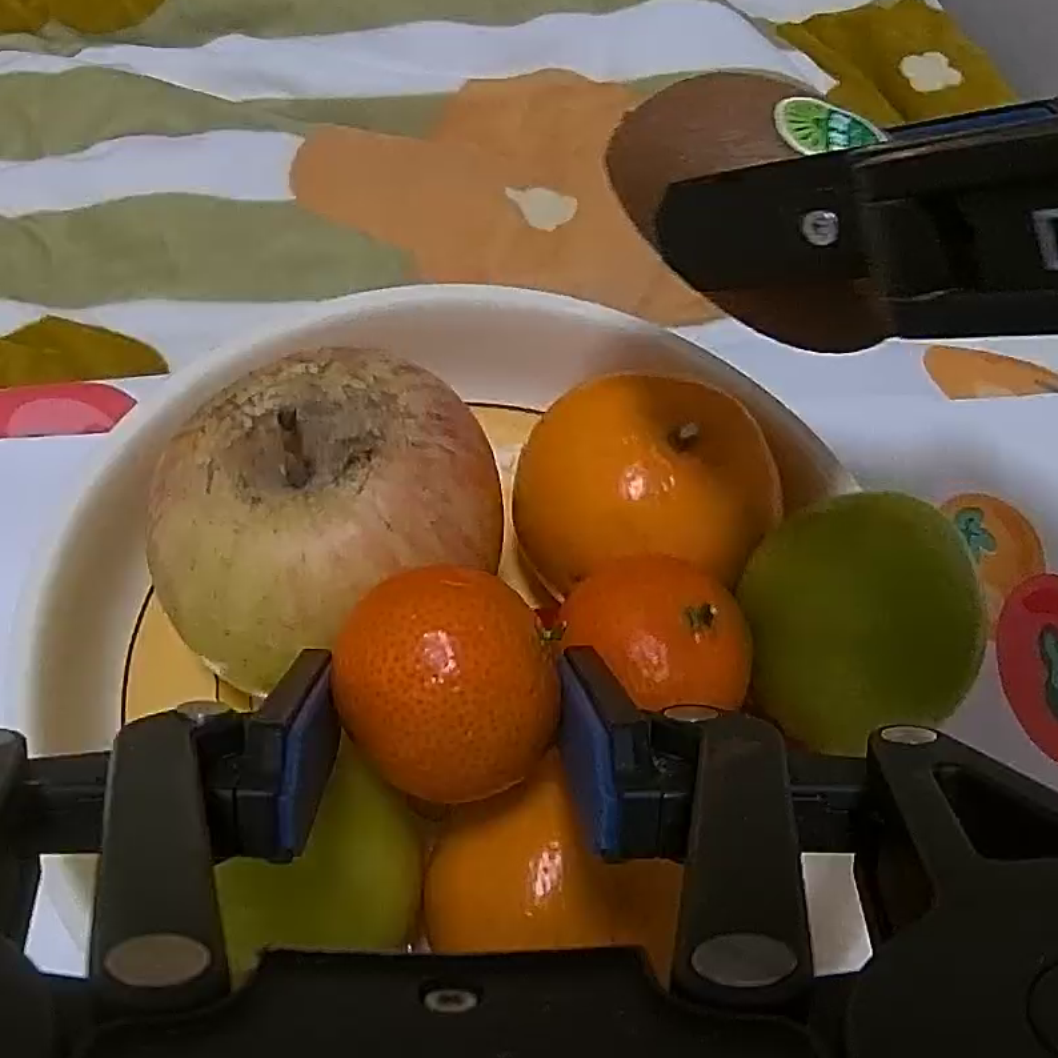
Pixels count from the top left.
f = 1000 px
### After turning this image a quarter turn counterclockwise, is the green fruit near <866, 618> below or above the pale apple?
Above

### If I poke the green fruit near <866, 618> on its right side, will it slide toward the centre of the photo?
Yes

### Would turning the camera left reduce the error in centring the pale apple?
Yes

